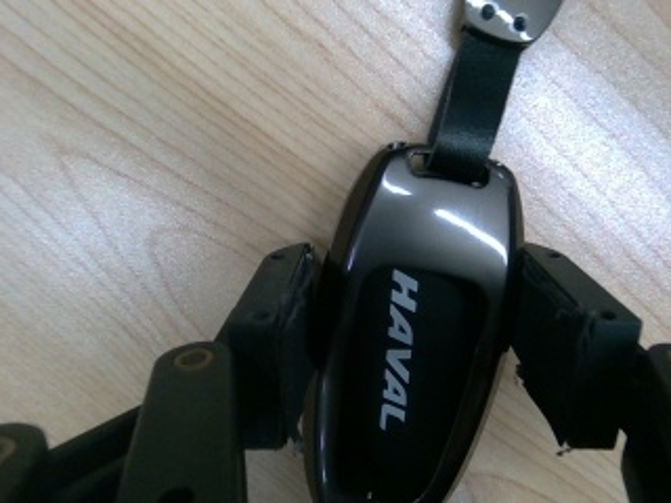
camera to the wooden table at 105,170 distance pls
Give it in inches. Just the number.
4.4
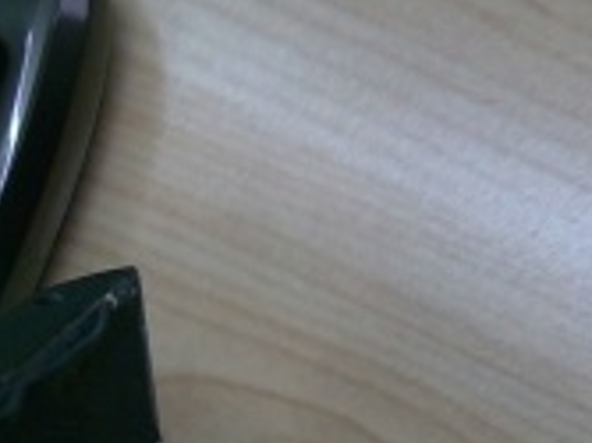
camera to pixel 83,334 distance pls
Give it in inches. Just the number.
3.1
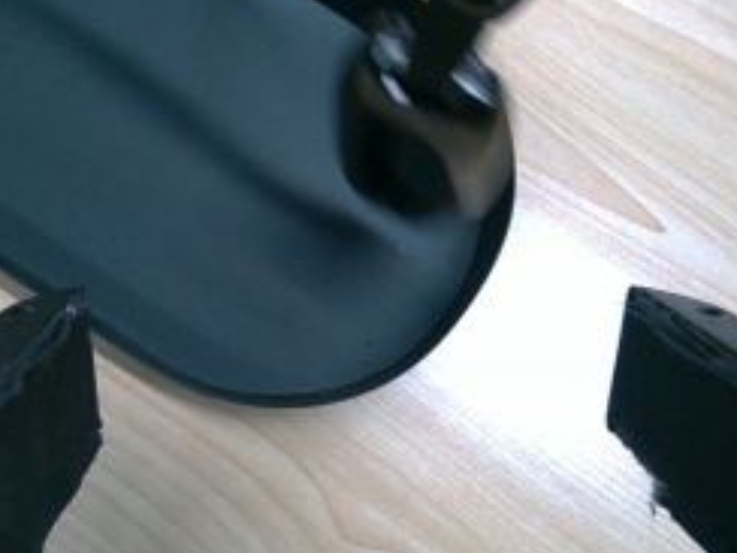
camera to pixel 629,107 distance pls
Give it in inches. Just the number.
10.4
